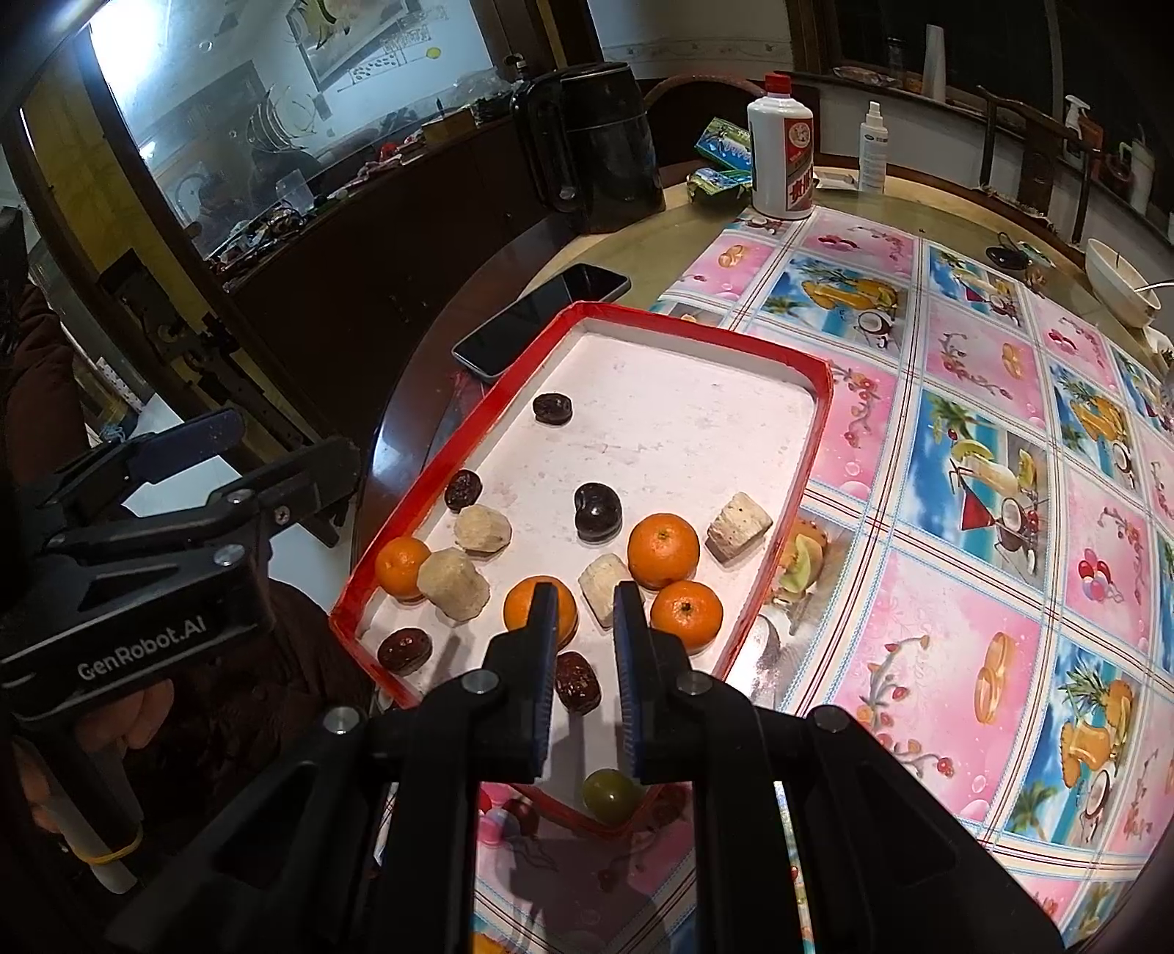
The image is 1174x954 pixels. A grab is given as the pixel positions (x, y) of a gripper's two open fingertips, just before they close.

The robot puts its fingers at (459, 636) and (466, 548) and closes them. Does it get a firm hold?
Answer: Yes

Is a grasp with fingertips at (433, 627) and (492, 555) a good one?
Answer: Yes

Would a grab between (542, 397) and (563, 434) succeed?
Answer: Yes

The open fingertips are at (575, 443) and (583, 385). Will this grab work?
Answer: No

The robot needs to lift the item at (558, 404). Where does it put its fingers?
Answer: [[539, 445], [566, 385]]

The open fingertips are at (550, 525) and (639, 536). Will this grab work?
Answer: No

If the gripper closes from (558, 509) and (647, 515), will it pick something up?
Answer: Yes

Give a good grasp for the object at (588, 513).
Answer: [[562, 522], [641, 515]]

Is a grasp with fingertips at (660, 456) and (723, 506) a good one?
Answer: No

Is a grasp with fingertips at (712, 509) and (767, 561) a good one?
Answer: Yes

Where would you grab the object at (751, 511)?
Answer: [[734, 586], [738, 489]]

